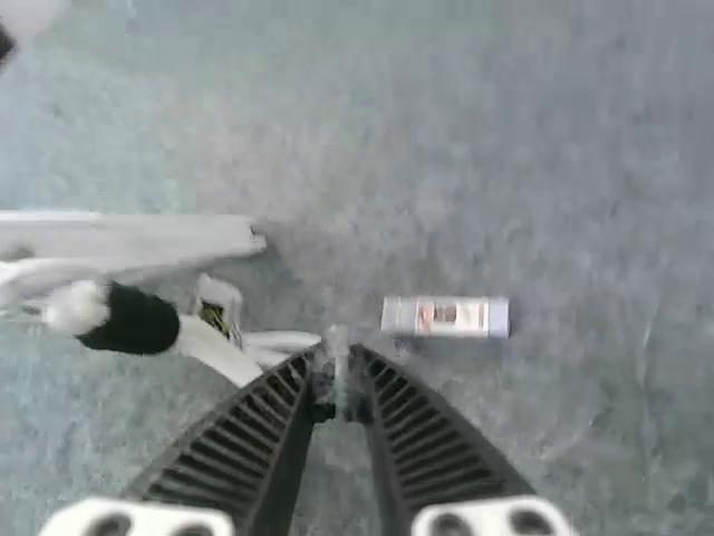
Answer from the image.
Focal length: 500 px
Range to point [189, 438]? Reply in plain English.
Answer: The depth is 9.3 cm.
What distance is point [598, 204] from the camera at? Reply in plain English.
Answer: Its depth is about 26.9 cm.
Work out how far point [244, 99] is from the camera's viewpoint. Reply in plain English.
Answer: About 37.2 cm.
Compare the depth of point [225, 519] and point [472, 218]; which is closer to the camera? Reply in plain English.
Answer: point [225, 519]
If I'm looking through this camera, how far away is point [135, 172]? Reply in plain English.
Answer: 36.6 cm.
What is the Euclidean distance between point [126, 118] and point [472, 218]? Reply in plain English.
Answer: Roughly 28.6 cm in a straight line.
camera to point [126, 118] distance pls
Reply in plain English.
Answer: The depth is 39.6 cm.
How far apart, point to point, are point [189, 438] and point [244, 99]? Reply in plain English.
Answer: About 32.5 cm apart.
